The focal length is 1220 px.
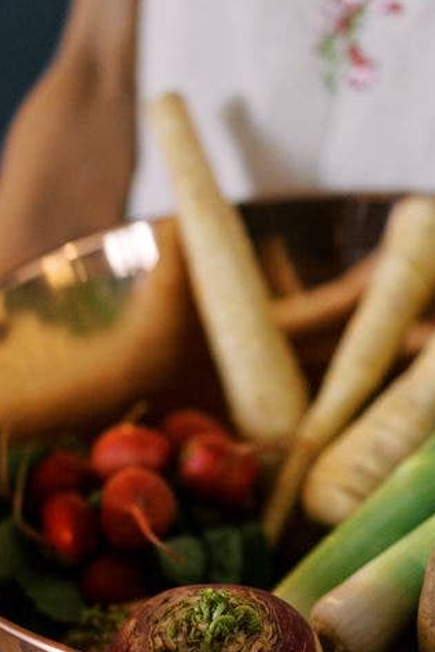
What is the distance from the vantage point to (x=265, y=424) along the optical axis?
684mm

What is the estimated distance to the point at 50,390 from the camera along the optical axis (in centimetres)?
64

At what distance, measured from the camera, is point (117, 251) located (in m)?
0.67

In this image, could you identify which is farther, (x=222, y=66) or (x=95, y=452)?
(x=222, y=66)

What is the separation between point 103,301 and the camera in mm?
663

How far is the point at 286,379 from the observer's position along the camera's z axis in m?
0.69

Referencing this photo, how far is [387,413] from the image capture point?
656mm

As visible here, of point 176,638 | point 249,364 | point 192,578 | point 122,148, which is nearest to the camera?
point 176,638

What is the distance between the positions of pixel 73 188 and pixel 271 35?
0.51 ft

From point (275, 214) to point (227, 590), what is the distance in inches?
11.8

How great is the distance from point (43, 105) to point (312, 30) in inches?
7.0

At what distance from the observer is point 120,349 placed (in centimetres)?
66

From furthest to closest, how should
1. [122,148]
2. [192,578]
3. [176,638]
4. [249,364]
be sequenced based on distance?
[122,148] → [249,364] → [192,578] → [176,638]

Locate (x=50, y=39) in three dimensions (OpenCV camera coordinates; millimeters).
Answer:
(-121, -207, 900)

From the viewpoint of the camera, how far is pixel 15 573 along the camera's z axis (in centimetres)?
56

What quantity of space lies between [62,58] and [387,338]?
0.33 m

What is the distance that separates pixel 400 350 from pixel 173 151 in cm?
17

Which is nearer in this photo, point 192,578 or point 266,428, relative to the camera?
point 192,578

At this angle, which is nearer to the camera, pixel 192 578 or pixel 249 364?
pixel 192 578

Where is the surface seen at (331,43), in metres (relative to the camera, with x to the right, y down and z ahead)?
(0.07, -0.17, 0.77)

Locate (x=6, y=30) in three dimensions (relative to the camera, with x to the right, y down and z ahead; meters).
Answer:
(-0.15, -0.21, 0.90)

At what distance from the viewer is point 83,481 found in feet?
2.02

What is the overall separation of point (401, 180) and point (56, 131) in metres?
0.22
